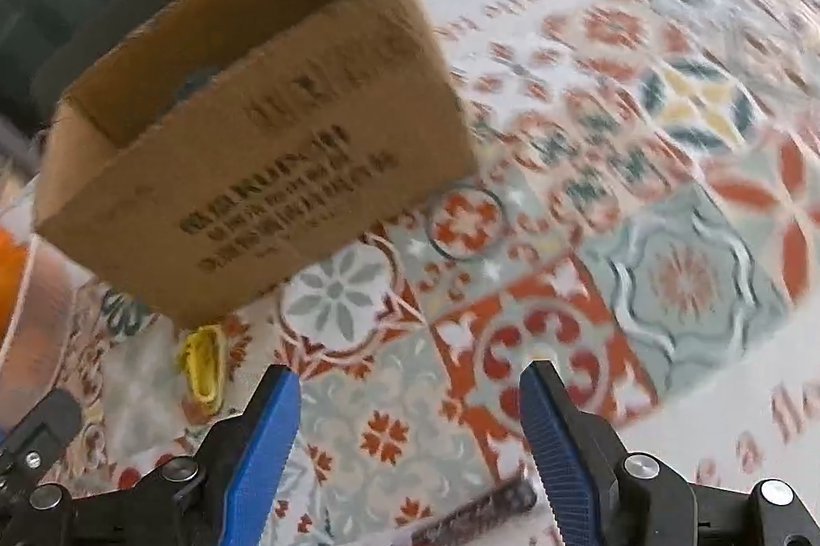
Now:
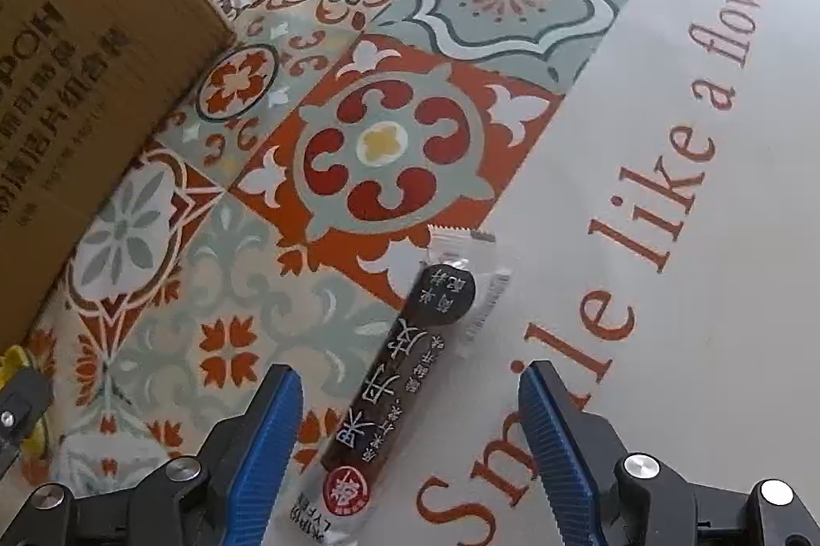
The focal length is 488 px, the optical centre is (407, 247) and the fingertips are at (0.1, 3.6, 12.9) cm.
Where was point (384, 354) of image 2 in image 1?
[475, 503]
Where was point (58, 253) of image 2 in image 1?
[276, 275]
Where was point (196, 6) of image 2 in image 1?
[456, 147]
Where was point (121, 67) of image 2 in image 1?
[381, 178]
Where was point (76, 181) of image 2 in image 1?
[312, 240]
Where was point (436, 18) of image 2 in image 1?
[627, 274]
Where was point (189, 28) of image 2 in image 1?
[445, 161]
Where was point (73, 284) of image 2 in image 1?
[281, 307]
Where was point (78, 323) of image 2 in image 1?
[277, 341]
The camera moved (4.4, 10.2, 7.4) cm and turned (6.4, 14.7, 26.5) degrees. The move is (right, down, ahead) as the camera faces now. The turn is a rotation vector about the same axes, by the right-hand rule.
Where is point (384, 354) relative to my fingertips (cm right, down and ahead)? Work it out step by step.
Match in image 1: (475, 503)
Lens distortion: too large to triangulate
Estimated depth ~ 12.4 cm
Right of the camera = (x - centre x) * depth / focal length = (384 - 407) * 12.4 / 488 = -0.6 cm
Down from the camera = (y - centre y) * depth / focal length = (354 - 247) * 12.4 / 488 = 2.7 cm
From the fingertips = (right, down, depth) - fingertips = (-0.6, 2.7, 12.4) - (0.1, 3.6, 12.9) = (-0.7, -0.9, -0.5) cm
Would the fingertips close on that exact spot? yes
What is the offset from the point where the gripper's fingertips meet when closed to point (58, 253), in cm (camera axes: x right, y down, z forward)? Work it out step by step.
Match in image 1: (276, 275)
Lens distortion: large, but it mostly cancels out here
Corrected for the turn = (276, 275) rotated by (-6.4, -14.7, -26.5) degrees = (173, 428)
Disparity in y = 428 - 253 = 175 px
Pixels from centre = 428 - 247 = 181 px
Depth = (focal length * move down - pixels from centre * move ahead) / disparity = (488 * 10.2 - 181 * 7.4) / 175 = (4977.6 - 1339.4) / 175 = 3638.2 / 175 = 20.8 cm
Right of the camera ~ -18.3 cm
Down from the camera ~ 0.3 cm
From the fingertips = (right, down, depth) - fingertips = (-18.3, 0.3, 20.8) - (0.1, 3.6, 12.9) = (-18.4, -3.3, 7.9) cm
Would the fingertips close on that exact spot? no
